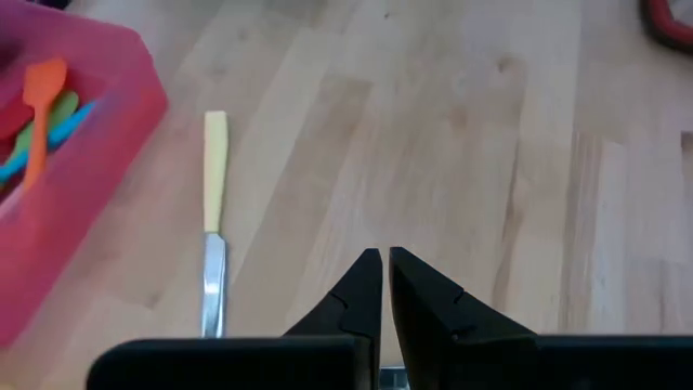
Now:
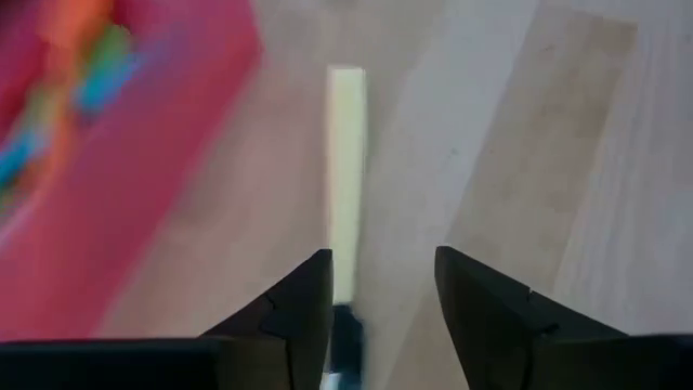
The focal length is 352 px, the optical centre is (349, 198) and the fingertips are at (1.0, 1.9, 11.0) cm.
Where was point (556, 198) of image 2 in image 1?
[325, 177]
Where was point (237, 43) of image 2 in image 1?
[152, 100]
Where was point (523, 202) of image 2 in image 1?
[309, 180]
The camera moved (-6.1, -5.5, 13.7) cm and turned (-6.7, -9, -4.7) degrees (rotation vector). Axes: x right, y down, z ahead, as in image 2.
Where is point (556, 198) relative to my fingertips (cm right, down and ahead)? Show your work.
In image 1: (325, 177)
Lens distortion: small
Corrected for the turn = (325, 177) rotated by (6.7, 9, 4.7) degrees = (384, 135)
Shift in x = 384 - 556 = -172 px
Pixels from centre = 384 - 349 = 35 px
Depth = (focal length * move right - pixels from centre * move ahead) / shift = (352 * (-6.1) - 35 * 13.7) / (-172) = (-2147.2 - 479.5) / (-172) = -2626.7 / (-172) = 15.3 cm
Right of the camera = (x - centre x) * depth / focal length = (556 - 349) * 15.3 / 352 = 9.0 cm
Down from the camera = (y - centre y) * depth / focal length = (198 - 198) * 15.3 / 352 = 0.0 cm
Offset = (right, down, depth) - fingertips = (9.0, 0.0, 15.3) - (1.0, 1.9, 11.0) = (8.0, -1.9, 4.3) cm
Would closing now pinch that exact spot? no
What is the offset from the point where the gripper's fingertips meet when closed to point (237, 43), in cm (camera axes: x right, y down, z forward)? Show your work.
In image 1: (152, 100)
Lens distortion: small, but there's too little parallax to triangulate reliably
Depth ~ 17.0 cm
Right of the camera = (x - centre x) * depth / focal length = (237 - 349) * 17.0 / 352 = -5.4 cm
Down from the camera = (y - centre y) * depth / focal length = (43 - 198) * 17.0 / 352 = -7.5 cm
Offset = (right, down, depth) - fingertips = (-5.4, -7.5, 17.0) - (1.0, 1.9, 11.0) = (-6.4, -9.4, 6.0) cm
Would closing now pinch that exact spot? no
